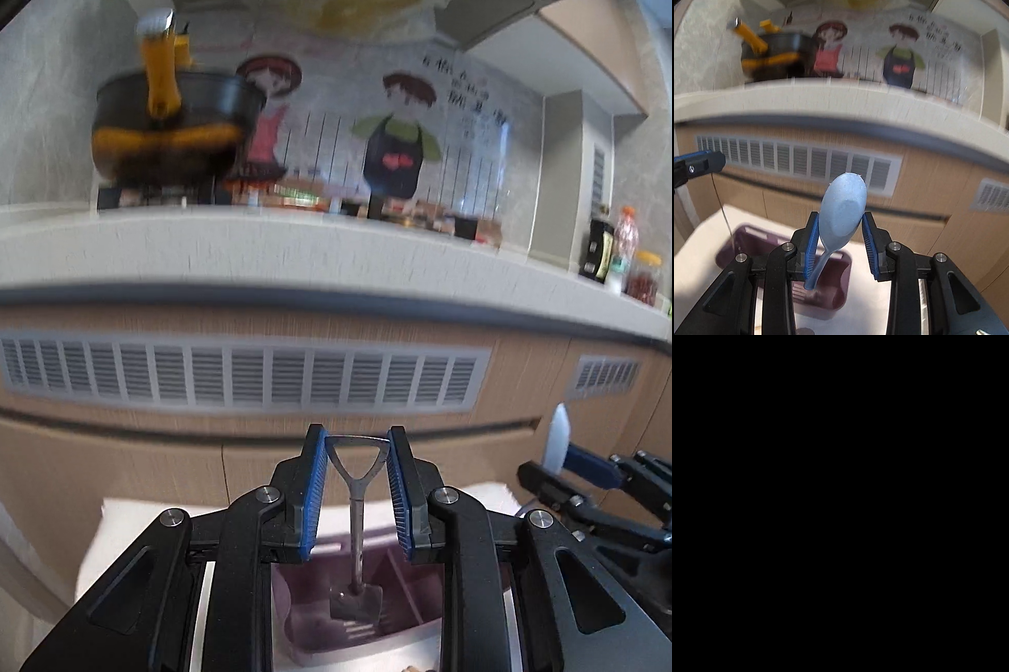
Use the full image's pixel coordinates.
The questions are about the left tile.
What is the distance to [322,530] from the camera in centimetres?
32.5

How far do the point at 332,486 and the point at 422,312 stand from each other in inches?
8.96

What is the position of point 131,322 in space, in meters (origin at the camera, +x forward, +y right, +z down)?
(0.241, -0.184, -0.014)

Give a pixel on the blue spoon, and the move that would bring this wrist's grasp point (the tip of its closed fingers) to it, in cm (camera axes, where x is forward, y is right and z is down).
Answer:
(558, 437), offset (1.8, 12.4, 1.9)

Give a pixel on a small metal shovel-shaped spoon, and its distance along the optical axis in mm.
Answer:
(356,497), 118 mm

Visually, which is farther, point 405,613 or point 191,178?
point 191,178

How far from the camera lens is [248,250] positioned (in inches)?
8.76

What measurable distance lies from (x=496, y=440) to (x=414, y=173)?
709 millimetres

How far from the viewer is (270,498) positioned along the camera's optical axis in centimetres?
7.3

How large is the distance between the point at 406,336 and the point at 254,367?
0.145m

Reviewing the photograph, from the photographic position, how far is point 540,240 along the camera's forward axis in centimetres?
85.7

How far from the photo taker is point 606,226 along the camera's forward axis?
0.622 metres

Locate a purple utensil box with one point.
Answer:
[406,569]

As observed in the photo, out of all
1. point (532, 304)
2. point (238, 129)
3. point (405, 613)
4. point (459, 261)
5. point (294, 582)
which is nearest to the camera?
point (405, 613)

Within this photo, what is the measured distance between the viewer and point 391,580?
7.60 inches

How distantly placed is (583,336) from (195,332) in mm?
487

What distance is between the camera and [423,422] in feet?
1.122

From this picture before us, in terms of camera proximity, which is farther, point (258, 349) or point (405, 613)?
point (258, 349)

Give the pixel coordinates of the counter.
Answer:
(250, 253)

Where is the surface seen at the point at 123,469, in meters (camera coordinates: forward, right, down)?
(0.289, -0.254, 0.153)

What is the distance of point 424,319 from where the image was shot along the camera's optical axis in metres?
0.297
